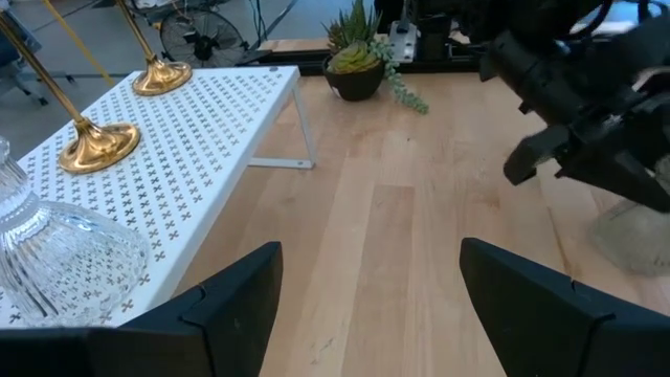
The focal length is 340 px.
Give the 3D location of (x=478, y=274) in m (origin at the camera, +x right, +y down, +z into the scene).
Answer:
(0.040, 0.023, 0.095)

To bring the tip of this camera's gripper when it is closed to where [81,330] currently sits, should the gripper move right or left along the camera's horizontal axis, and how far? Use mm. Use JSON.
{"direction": "left", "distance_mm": 37}

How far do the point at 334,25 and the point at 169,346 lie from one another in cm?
56.7

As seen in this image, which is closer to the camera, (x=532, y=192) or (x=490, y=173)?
(x=532, y=192)

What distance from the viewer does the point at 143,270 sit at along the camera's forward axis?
0.197 metres

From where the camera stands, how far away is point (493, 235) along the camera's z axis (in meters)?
0.344

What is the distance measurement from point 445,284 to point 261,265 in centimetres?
26.5

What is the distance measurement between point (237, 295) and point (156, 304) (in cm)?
14.5

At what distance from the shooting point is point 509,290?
81 mm

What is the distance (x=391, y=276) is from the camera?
0.327 meters

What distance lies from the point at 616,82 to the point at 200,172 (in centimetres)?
32.4

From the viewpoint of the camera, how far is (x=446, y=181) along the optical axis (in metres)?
0.406

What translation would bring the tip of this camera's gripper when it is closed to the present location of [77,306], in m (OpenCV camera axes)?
(-0.149, 0.042, 0.070)

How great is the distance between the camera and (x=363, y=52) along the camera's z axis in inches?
20.31

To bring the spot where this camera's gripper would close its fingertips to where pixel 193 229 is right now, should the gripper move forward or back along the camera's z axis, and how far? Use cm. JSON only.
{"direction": "forward", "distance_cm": 10.5}

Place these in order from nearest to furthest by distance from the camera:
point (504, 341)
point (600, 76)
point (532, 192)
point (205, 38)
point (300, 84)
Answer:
point (504, 341), point (600, 76), point (532, 192), point (300, 84), point (205, 38)

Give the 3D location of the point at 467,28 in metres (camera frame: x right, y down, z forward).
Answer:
(0.138, -0.174, 0.359)

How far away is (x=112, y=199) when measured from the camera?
247mm

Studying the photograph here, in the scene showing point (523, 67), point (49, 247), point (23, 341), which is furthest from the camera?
point (523, 67)

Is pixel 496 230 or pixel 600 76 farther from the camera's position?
pixel 496 230

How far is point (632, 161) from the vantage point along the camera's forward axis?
0.259 metres

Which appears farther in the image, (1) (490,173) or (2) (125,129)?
(1) (490,173)

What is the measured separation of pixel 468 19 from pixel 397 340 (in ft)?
1.071

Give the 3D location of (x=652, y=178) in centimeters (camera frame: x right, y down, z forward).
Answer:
(24.1, -1.0, 25.7)

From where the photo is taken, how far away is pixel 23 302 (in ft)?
0.571

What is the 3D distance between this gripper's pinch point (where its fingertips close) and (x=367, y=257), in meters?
0.241

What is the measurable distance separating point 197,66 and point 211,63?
0.349 feet
